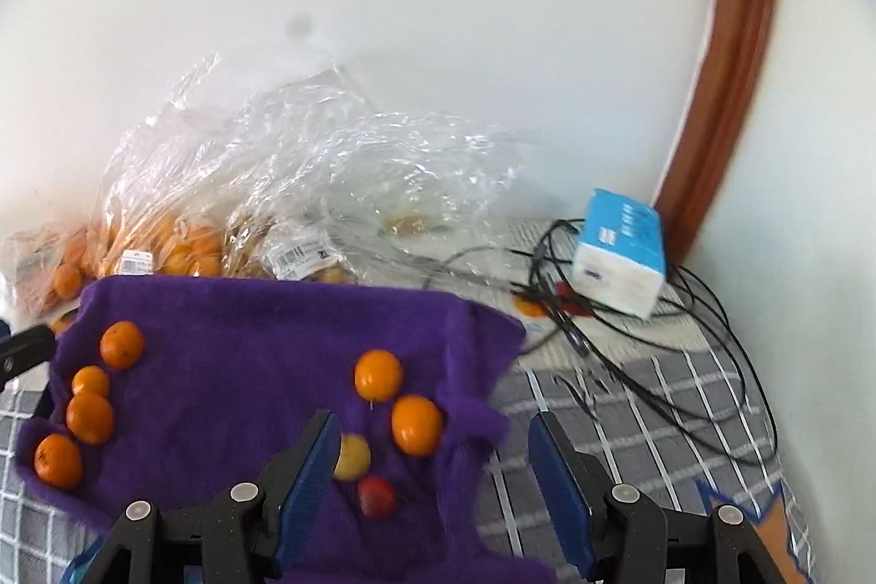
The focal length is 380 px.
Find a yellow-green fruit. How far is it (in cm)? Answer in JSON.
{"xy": [353, 459], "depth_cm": 20.1}
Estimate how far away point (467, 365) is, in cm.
24.2
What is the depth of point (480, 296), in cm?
32.4
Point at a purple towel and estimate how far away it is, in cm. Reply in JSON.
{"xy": [240, 361], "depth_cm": 25.7}
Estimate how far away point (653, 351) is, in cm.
30.7
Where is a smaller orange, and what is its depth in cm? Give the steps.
Location: (377, 369)
Endpoints: (378, 350), (378, 401)
Span in the image = 401 − 350 = 51 px
Physical span ≈ 3.3 cm
Distance from the camera = focal length × physical span ÷ span in the image = 380 × 3.3 ÷ 51 = 24.6 cm
